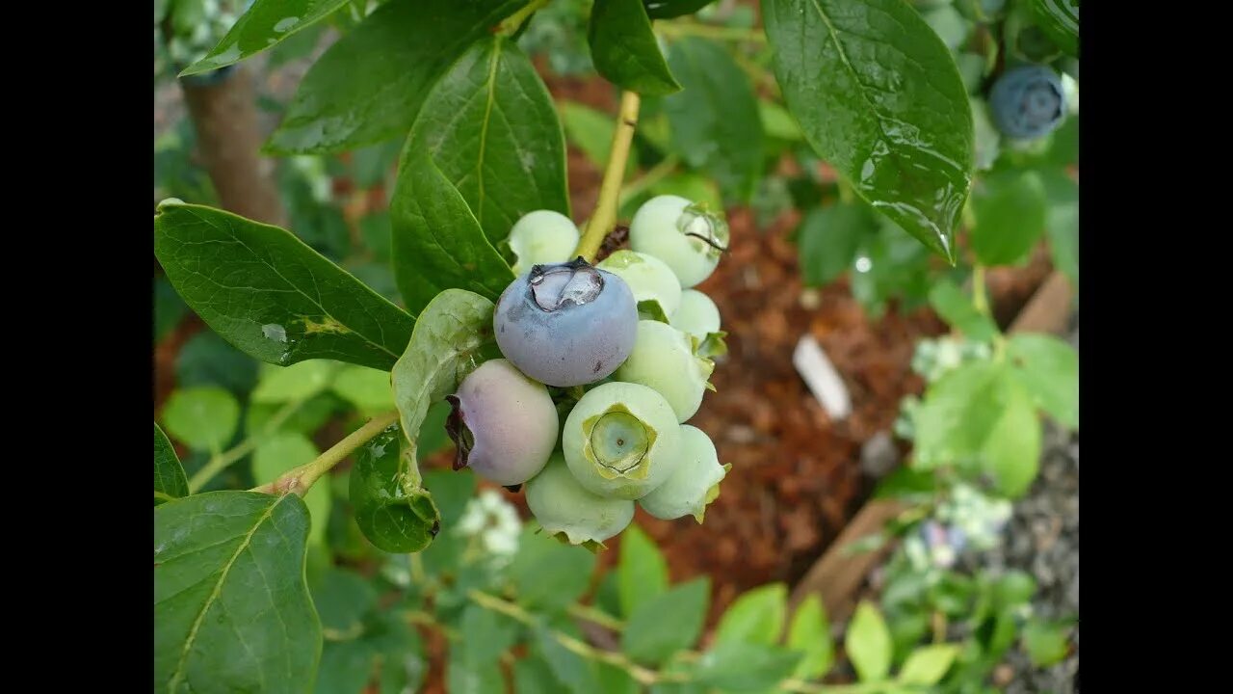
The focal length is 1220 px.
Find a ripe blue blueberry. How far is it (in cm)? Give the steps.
Position in the image: (566, 323)
Edge pixels: (492, 325), (637, 321)
Size in the image = sqrt((637 - 492)^2 + (325 - 321)^2) = 145 px
Real size: about 1.6 cm
Depth = focal length * real size / size in the image = 1220 * 1.6 / 145 = 13.5 cm
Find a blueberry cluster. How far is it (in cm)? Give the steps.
Position in the image: (601, 376)
Edge pixels: (559, 536), (650, 200)
Size in the image = sqrt((650 - 559)^2 + (536 - 200)^2) = 348 px
Real size: about 3.9 cm
Depth = focal length * real size / size in the image = 1220 * 3.9 / 348 = 13.7 cm
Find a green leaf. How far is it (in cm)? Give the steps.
Position in the image: (273, 291)
Edge pixels: (154, 229), (399, 354)
Size in the image = sqrt((399 - 154)^2 + (354 - 229)^2) = 275 px
Real size: about 3.2 cm
Depth = focal length * real size / size in the image = 1220 * 3.2 / 275 = 14.2 cm
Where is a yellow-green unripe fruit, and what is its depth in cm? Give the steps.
Position in the image: (621, 440)
Edge pixels: (570, 470), (672, 412)
Size in the image = sqrt((672 - 570)^2 + (470 - 412)^2) = 117 px
Real size: about 1.3 cm
Depth = focal length * real size / size in the image = 1220 * 1.3 / 117 = 13.6 cm
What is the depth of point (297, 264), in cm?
14.2
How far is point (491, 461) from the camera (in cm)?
13.5
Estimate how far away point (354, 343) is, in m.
0.149
